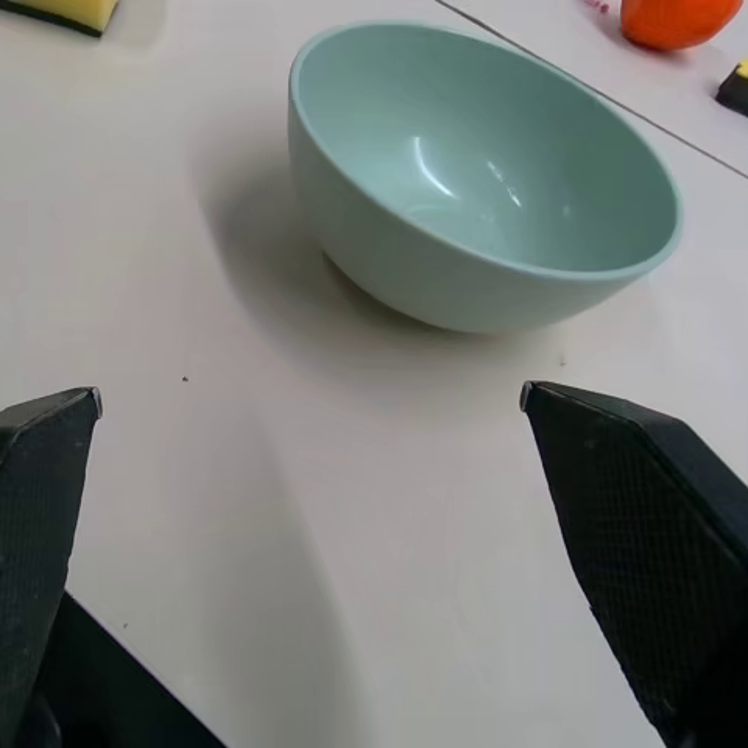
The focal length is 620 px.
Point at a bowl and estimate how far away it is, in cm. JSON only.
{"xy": [480, 170], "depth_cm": 25.7}
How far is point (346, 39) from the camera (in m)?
0.217
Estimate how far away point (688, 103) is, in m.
0.421
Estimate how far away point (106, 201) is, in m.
0.227
